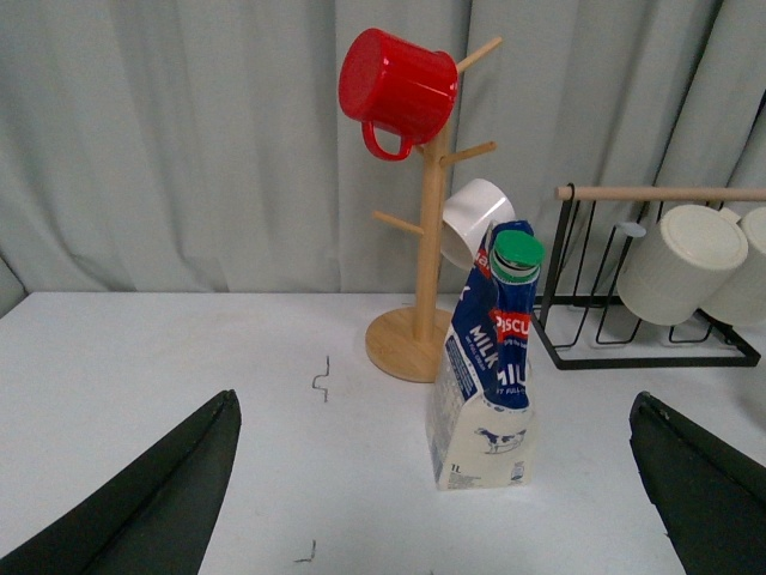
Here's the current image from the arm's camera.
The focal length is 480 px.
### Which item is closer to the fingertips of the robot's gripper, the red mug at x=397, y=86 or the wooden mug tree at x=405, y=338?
The red mug.

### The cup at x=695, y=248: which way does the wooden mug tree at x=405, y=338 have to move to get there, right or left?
Right.

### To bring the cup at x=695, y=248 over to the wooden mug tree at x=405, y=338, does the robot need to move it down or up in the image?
Down.

